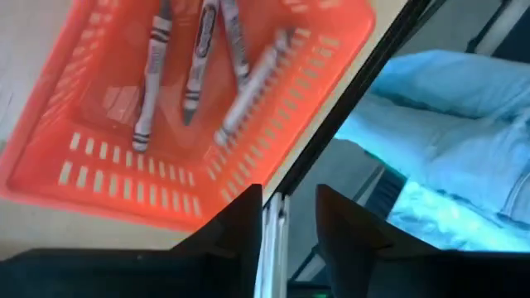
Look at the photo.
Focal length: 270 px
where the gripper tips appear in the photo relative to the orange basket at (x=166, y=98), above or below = below
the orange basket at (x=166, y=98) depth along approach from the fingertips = 0.072m
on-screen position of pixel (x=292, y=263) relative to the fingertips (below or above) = below
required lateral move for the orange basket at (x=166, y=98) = left
